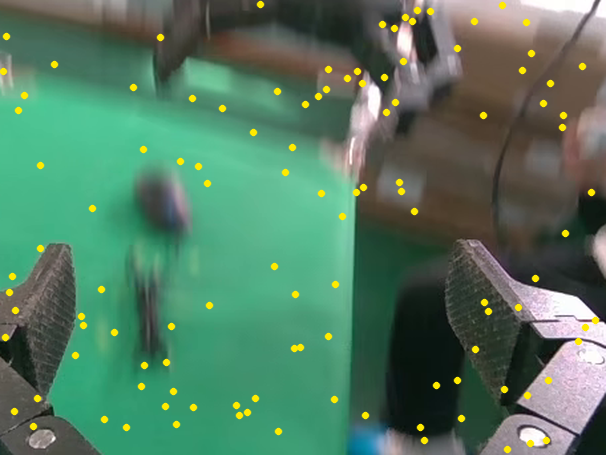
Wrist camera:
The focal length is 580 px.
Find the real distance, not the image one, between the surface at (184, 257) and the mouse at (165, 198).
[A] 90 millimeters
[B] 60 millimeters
[B]

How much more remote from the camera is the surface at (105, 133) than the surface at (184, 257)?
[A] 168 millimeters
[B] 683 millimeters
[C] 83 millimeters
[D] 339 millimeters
[C]

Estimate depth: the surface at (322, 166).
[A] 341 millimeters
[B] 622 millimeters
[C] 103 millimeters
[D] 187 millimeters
[B]

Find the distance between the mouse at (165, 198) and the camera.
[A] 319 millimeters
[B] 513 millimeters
[B]

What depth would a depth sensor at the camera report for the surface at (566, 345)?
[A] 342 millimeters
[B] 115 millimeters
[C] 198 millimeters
[B]

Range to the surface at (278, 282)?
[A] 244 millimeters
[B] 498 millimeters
[B]

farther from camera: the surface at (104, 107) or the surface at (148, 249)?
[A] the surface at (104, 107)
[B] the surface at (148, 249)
[A]

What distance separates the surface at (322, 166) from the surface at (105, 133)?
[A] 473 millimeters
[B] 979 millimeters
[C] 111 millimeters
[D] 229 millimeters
[D]

